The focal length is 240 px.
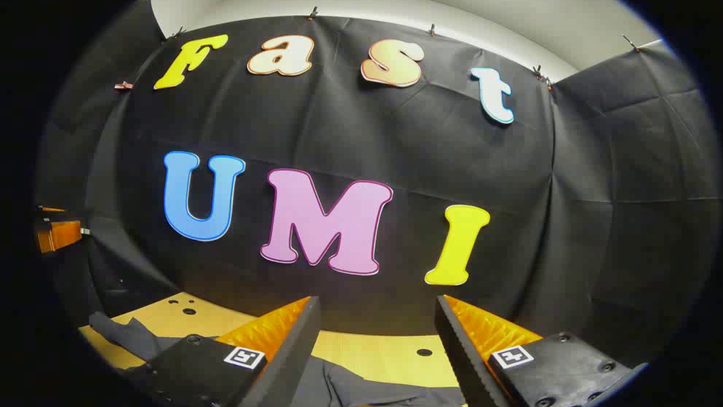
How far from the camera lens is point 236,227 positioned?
2.154 ft

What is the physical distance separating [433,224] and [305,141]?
0.49 m

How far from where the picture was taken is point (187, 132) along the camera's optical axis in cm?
58.3

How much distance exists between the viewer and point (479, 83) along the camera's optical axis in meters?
0.77

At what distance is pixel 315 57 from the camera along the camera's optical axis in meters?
0.69

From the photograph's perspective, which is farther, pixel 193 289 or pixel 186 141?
pixel 193 289

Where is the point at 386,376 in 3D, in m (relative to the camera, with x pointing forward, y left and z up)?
(0.494, -0.062, -0.569)

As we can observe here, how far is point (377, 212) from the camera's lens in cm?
67.9

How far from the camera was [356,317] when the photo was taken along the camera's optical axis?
0.72 metres

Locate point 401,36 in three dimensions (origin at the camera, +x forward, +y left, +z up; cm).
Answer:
(76.1, -16.0, 82.6)

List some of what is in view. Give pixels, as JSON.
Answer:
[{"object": "sleeve", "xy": [403, 396]}]

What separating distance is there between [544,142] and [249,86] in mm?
1231

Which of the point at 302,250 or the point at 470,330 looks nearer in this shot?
the point at 470,330

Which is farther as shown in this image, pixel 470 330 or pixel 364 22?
pixel 364 22

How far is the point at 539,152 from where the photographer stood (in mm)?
762

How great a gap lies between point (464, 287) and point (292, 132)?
82.4cm

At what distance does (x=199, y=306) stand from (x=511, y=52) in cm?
219.6

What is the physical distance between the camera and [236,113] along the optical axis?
641 mm
